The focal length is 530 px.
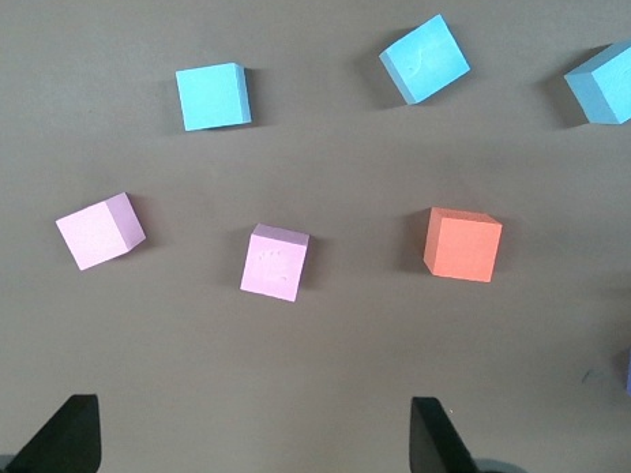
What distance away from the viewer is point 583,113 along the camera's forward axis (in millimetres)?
573

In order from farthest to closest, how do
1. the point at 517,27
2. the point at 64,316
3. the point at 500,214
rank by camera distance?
the point at 64,316, the point at 500,214, the point at 517,27

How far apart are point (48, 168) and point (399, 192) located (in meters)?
0.41

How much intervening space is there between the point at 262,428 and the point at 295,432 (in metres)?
0.04

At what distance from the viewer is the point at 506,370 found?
0.64 meters

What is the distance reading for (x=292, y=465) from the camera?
680 mm

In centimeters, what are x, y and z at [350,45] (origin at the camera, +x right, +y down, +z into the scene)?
(3.7, -20.3, 56.0)

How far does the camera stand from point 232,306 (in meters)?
0.63

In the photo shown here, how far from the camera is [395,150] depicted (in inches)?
23.04

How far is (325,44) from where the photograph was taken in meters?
0.56

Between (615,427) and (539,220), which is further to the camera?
(615,427)

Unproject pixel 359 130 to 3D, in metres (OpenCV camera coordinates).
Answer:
(0.047, -0.117, 0.581)

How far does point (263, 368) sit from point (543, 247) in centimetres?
35.6

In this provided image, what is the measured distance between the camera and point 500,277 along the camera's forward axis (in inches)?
24.30

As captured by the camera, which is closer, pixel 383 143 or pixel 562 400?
pixel 383 143

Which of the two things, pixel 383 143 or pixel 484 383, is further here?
pixel 484 383

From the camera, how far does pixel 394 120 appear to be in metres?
0.58

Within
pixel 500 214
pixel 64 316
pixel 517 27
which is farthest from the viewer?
pixel 64 316

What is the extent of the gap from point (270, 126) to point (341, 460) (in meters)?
0.42

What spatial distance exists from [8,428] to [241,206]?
438 mm

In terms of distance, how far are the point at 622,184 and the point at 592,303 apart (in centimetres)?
13.8

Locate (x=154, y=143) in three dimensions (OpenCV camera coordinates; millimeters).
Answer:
(-182, -105, 587)

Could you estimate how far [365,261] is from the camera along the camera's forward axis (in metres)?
0.61
